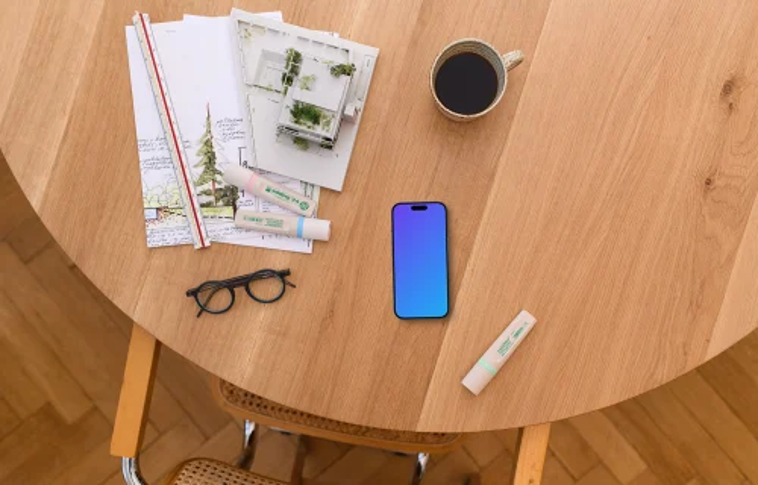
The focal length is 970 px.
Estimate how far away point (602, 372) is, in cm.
122.2
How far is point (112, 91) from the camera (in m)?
1.23
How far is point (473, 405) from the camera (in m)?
1.22
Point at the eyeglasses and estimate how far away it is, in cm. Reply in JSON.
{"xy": [250, 284], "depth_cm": 122.7}
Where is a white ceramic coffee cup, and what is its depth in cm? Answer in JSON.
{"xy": [485, 53], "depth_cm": 118.5}
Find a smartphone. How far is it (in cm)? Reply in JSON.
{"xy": [420, 259], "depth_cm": 122.3}
